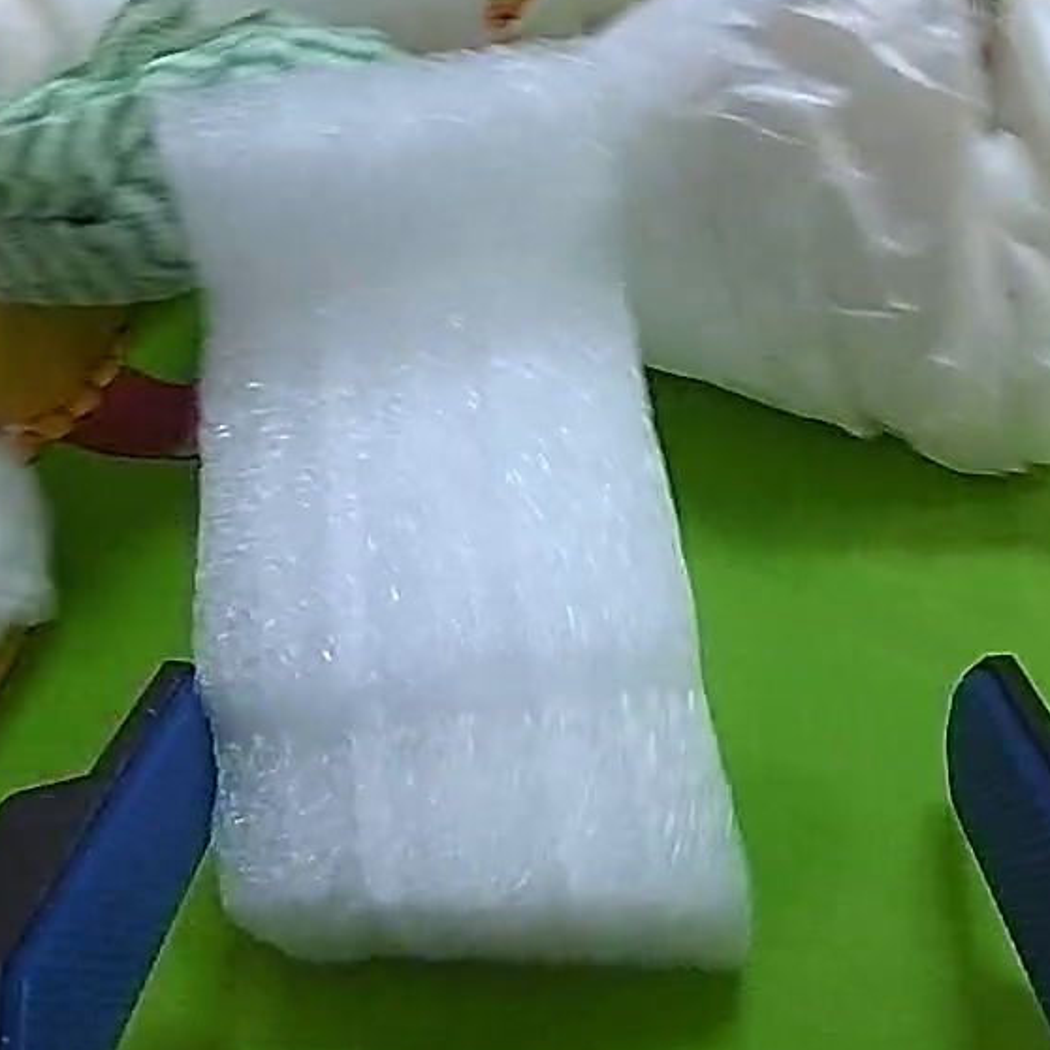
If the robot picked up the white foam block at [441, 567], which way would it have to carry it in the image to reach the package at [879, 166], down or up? up
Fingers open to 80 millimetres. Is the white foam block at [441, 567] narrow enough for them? yes
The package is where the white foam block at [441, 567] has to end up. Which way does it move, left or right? right
